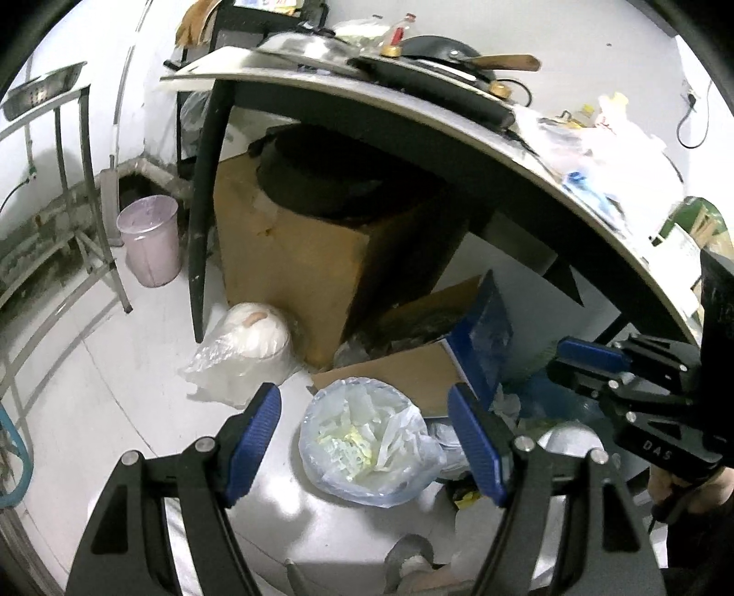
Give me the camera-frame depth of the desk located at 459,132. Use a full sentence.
The desk located at 459,132 appears at a camera distance of 0.188 m.

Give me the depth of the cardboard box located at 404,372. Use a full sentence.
The cardboard box located at 404,372 appears at a camera distance of 0.490 m.

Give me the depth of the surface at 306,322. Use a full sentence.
The surface at 306,322 appears at a camera distance of 0.703 m.

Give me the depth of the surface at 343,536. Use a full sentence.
The surface at 343,536 appears at a camera distance of 0.521 m.

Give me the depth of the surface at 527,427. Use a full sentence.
The surface at 527,427 appears at a camera distance of 0.552 m.

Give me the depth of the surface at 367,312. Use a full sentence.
The surface at 367,312 appears at a camera distance of 0.770 m.

